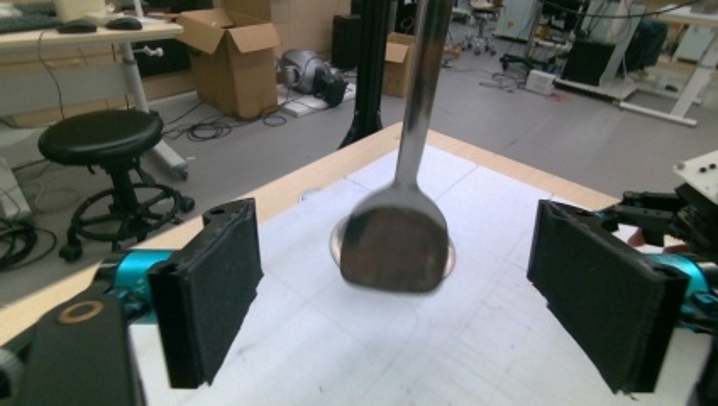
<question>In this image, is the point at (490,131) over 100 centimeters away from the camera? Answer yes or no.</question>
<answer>yes</answer>
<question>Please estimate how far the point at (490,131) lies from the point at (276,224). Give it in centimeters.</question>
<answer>Close to 218.7 centimeters.</answer>
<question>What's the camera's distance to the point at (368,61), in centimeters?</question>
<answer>134.6 centimeters from the camera.</answer>
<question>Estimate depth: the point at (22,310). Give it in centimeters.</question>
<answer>Depth: 35.2 centimeters.</answer>
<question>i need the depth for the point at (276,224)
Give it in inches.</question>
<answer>The point at (276,224) sits about 18.1 inches away.</answer>
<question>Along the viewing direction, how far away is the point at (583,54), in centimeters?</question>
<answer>That's 303.8 centimeters.</answer>
